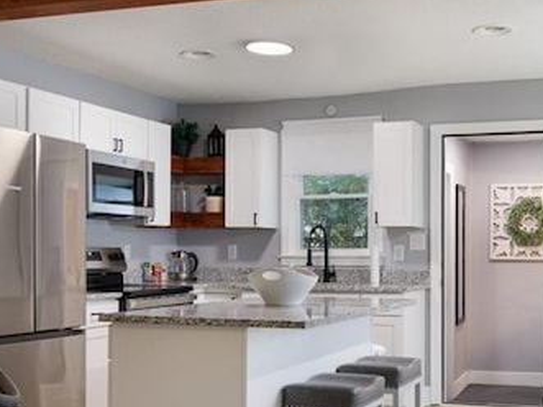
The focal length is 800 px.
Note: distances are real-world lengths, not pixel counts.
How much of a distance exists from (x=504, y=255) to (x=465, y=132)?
157 cm

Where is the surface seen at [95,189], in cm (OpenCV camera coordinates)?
(-111, -8, 530)

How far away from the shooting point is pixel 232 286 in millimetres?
6066

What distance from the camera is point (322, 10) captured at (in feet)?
13.8

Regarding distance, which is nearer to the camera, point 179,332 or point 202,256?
point 179,332

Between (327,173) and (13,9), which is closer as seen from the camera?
(13,9)

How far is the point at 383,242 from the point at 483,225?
1.37 metres

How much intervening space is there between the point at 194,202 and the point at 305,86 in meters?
1.50

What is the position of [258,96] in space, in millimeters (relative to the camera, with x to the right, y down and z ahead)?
(-95, -856, 6507)

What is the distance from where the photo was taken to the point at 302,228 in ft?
21.7

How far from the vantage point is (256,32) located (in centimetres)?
466

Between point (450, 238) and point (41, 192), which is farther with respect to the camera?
point (450, 238)

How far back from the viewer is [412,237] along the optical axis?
6.07m

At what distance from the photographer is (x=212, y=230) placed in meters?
6.86

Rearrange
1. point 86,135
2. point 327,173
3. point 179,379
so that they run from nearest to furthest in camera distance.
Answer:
point 179,379, point 86,135, point 327,173

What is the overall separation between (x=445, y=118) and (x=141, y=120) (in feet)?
7.40

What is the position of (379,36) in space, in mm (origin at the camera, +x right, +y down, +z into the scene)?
(634, -969, 4671)

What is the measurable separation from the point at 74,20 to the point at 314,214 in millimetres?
2698

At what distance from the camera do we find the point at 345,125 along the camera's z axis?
638cm

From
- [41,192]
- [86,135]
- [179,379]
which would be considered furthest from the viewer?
[86,135]

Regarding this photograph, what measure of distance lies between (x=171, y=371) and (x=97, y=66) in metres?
3.02

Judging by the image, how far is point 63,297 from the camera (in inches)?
170

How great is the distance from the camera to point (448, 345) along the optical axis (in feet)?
19.8
